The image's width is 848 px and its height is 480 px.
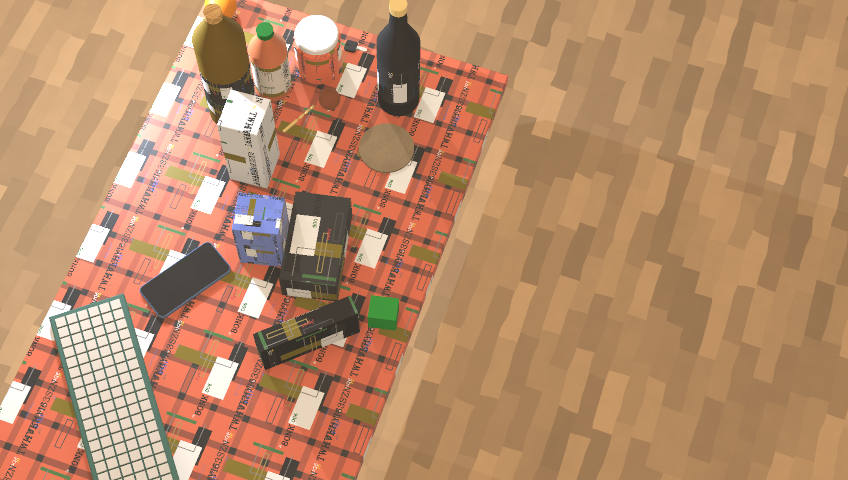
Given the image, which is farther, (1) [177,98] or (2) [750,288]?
(2) [750,288]

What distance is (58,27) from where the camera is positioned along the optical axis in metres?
3.49

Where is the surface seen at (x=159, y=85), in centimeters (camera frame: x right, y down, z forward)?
(-65.9, -38.5, 342.2)

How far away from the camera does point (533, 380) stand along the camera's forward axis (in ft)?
10.20

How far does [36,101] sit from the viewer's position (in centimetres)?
339.7

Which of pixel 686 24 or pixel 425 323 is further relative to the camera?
pixel 686 24

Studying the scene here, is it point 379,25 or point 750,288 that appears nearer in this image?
point 750,288

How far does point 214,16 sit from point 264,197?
30.7cm

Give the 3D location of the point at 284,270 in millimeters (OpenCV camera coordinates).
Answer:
(-234, 51, 2299)

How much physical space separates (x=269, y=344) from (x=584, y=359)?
1102mm

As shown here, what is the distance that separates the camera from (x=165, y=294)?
7.690 ft

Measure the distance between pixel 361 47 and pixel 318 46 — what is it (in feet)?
0.48

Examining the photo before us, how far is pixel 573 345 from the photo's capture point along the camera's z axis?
3146 millimetres

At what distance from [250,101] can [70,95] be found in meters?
1.26

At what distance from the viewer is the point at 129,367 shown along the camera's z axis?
2.28 metres

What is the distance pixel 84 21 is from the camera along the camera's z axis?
3.50 metres

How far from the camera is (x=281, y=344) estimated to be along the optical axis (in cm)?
222.8
